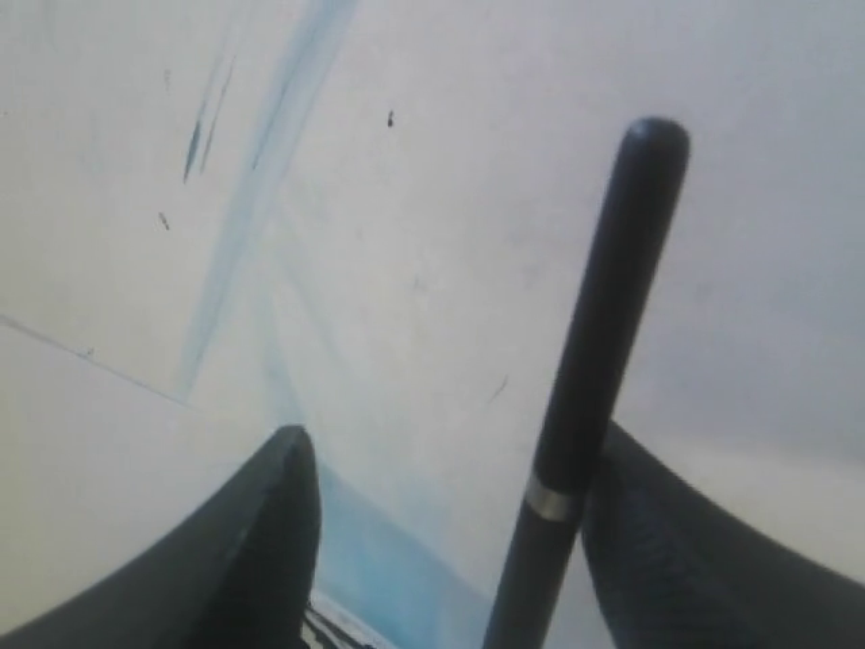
* **the brush at (595, 350) sideways distance from gripper:** Right by 2.1 centimetres
* **Wrist camera up/down from the gripper's centerline toward the brush at (595, 350):** Up
